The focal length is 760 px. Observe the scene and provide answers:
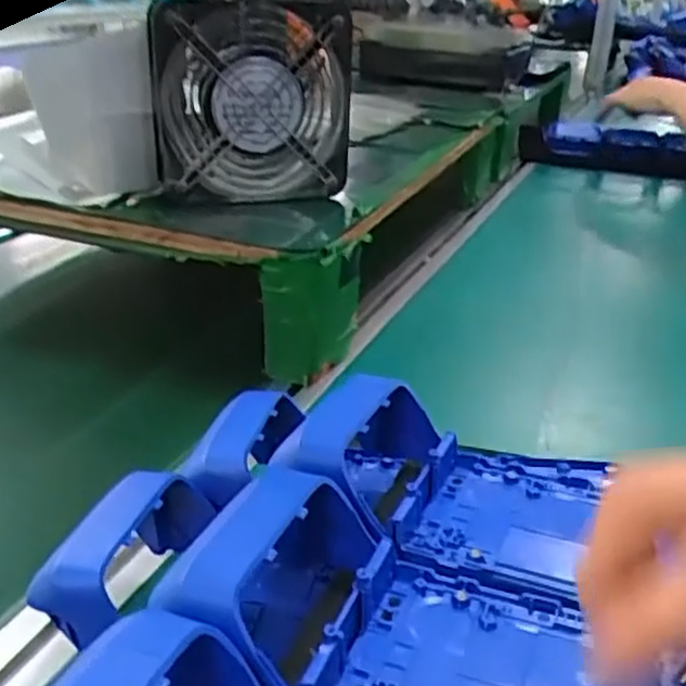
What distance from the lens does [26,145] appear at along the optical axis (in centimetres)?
60.3

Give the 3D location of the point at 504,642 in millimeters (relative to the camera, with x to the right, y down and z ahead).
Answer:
(59, 110, 280)

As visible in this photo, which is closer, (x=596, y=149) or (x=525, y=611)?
(x=525, y=611)

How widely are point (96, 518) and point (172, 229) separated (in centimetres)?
26.8

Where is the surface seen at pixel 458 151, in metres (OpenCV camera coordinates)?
(0.127, -0.210, 0.831)

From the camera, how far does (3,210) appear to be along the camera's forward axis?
576mm

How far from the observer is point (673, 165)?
123.3 cm

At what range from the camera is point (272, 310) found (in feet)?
1.78

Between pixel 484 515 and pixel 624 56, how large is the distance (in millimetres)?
2262

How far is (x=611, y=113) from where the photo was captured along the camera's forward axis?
1.18 meters

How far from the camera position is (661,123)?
3.949ft

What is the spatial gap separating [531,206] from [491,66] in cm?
44.7

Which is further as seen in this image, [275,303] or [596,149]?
[596,149]

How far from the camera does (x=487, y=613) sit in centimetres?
29.0

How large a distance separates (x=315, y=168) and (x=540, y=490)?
0.35m

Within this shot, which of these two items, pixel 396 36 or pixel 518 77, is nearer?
pixel 396 36

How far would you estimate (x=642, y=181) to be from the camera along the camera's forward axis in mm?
1184

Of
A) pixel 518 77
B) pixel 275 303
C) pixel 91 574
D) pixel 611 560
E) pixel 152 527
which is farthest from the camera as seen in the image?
pixel 518 77

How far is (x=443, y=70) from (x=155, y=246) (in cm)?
92.6

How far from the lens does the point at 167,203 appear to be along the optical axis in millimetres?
588

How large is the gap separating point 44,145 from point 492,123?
57.5 cm

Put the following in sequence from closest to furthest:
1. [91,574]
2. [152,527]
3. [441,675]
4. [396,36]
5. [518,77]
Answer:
[441,675], [91,574], [152,527], [396,36], [518,77]

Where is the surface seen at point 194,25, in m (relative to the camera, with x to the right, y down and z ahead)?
(-0.104, -0.223, 0.535)
